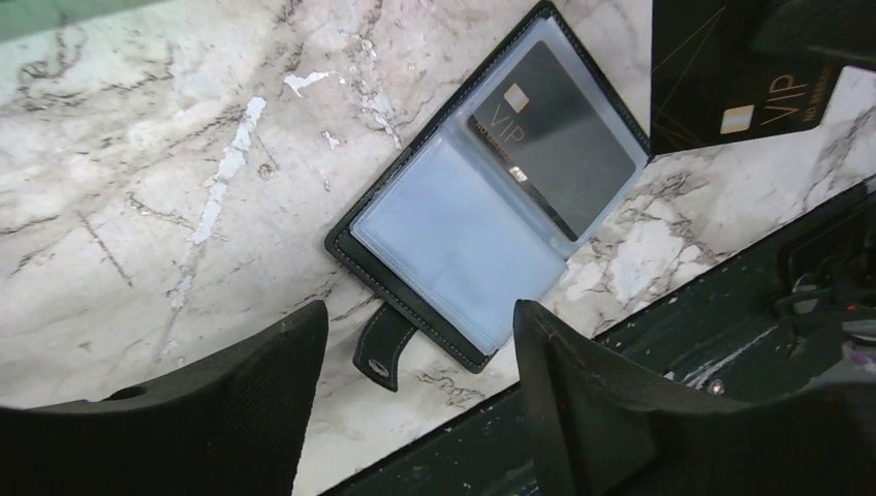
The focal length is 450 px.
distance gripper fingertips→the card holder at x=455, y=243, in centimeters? 6.7 centimeters
